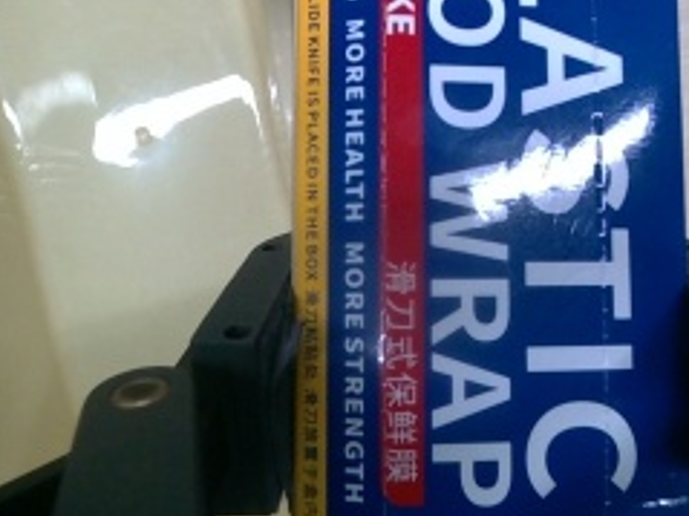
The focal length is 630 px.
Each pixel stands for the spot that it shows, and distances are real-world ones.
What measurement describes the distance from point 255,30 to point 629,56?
298 millimetres

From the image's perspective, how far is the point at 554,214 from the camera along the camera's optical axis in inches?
3.21

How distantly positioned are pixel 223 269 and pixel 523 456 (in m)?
0.298

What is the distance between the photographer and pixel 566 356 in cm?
8.0

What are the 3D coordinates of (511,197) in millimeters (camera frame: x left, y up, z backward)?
(-23, 8, -82)

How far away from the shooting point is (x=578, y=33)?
83mm

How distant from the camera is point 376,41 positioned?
0.084 m

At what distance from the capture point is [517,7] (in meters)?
0.083

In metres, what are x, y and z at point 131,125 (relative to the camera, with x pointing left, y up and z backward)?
(0.114, 0.072, -0.351)

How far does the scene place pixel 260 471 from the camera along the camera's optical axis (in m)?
0.076

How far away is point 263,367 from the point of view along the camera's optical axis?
73 millimetres

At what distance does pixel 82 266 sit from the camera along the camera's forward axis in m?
0.355

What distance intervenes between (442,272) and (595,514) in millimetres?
37

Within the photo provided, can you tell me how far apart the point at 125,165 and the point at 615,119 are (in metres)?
0.313

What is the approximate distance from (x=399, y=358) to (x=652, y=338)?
0.034 metres

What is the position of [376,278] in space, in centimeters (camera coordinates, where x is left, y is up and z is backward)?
(-0.4, -0.3, -8.2)

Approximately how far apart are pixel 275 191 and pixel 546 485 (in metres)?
0.295

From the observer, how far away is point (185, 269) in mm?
361
